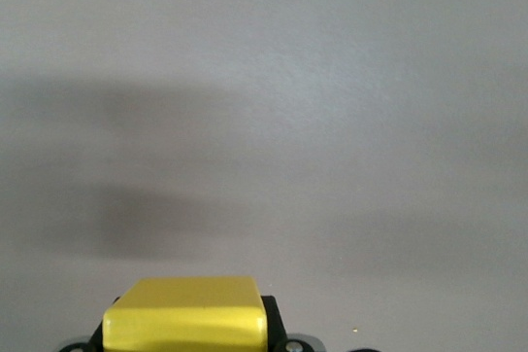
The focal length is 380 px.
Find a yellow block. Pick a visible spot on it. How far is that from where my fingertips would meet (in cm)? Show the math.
Where the fingertips would meet: at (195, 313), depth ≈ 16.4 cm
Yellow block: at (185, 339), depth ≈ 11.4 cm
Ahead = object depth - fingertip depth = 11.4 - 16.4 = -5.0 cm
Right of the fingertips ≈ 0.0 cm
Down from the fingertips ≈ -1.0 cm
Distance = √(ahead² + right² + down²) = √((-5.0)² + 0.0² + (-1.0)²) = 5.1 cm
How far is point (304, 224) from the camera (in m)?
0.309
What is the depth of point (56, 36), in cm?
27.4
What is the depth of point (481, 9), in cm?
27.5
